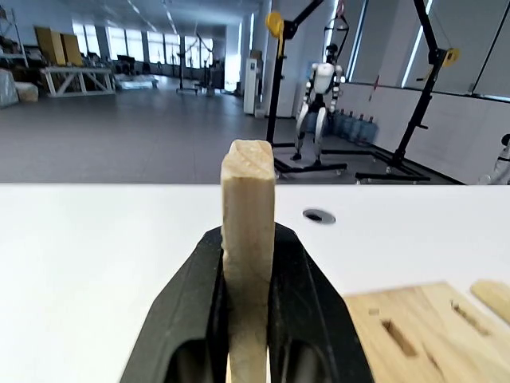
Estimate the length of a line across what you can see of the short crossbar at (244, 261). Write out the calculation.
True span: about 1.3 cm
Endpoints: (222, 261), (272, 261)
Span in pixels = 272 - 222 = 50 px
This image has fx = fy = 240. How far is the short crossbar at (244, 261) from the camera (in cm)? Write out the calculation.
Distance = focal length * true span / span in pixels = 240 * 1.3 / 50 = 6.2 cm
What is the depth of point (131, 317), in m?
0.232
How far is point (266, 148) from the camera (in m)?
0.074
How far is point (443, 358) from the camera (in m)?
0.197
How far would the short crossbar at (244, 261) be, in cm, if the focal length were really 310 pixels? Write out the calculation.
Distance = focal length * true span / span in pixels = 310 * 1.3 / 50 = 8.1 cm
